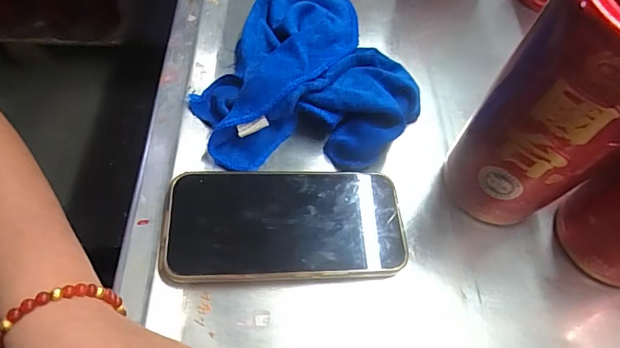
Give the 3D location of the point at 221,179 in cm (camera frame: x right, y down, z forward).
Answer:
(-6.3, 0.4, 30.6)

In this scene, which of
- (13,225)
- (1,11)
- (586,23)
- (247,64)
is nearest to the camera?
(586,23)

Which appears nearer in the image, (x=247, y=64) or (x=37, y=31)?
(x=247, y=64)

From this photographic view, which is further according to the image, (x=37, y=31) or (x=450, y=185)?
(x=37, y=31)

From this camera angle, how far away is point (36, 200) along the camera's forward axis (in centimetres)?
25.6

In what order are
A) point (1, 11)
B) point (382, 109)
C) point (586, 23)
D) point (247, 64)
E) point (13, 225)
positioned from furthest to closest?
point (1, 11), point (247, 64), point (382, 109), point (13, 225), point (586, 23)

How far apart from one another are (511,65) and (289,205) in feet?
0.537

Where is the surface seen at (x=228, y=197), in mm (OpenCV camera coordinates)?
(-56, 17, 297)

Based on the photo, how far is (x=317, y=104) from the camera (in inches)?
12.76

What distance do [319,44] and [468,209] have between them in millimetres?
172

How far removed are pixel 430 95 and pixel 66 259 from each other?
304mm

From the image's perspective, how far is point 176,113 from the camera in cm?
33.5

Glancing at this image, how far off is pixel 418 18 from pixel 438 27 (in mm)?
23

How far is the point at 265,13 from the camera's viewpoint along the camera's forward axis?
394 mm

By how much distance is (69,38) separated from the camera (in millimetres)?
1082

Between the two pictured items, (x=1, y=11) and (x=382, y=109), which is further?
(x=1, y=11)

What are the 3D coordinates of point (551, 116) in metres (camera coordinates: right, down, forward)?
(0.122, -0.029, 0.217)

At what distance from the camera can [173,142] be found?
1.060ft

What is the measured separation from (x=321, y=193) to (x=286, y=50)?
119 millimetres

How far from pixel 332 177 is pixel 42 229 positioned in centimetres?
18.4

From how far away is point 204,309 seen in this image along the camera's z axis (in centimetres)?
26.8

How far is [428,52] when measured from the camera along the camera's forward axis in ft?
1.330

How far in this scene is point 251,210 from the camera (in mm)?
291
